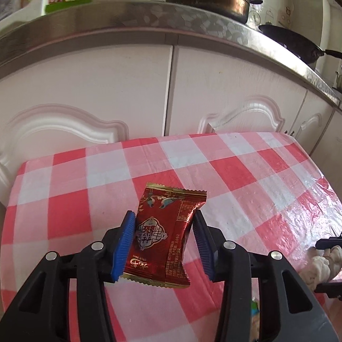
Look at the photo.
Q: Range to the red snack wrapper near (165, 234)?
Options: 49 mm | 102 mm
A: 102 mm
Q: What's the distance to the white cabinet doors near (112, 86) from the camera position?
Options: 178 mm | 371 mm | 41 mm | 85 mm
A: 178 mm
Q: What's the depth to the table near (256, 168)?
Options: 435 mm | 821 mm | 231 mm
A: 231 mm
